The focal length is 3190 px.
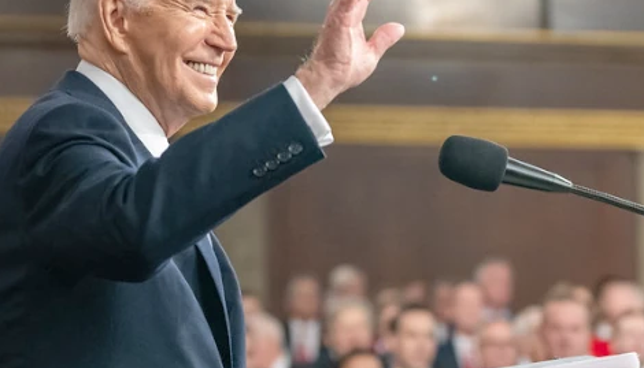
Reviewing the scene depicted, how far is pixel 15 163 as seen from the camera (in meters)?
3.96

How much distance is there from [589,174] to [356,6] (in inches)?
603

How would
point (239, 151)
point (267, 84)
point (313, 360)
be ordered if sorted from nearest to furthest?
point (239, 151), point (313, 360), point (267, 84)

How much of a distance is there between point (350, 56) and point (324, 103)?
0.20 feet

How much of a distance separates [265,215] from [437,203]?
41.0 inches

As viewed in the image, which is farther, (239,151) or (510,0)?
(510,0)

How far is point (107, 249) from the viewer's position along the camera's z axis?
11.6ft

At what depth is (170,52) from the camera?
14.1ft

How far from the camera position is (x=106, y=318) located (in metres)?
3.89

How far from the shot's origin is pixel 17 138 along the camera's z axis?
4028 mm

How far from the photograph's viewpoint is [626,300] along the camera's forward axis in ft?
46.0

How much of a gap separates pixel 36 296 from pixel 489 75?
1452 cm

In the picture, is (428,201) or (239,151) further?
(428,201)

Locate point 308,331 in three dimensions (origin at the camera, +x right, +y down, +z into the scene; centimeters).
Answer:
(-6, 73, 1568)

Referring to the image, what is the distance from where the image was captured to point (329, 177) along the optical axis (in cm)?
1888

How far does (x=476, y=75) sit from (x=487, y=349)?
219 inches

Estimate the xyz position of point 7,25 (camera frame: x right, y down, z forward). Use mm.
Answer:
(-1740, -879, 17670)

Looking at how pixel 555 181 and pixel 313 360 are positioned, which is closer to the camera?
pixel 555 181

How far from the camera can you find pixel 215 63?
436 cm

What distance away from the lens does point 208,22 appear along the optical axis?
4.31m

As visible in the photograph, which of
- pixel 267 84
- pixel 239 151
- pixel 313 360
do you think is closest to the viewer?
pixel 239 151

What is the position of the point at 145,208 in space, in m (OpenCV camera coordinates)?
(-0.19, 0.03, 3.47)

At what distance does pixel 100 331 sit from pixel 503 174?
53 centimetres
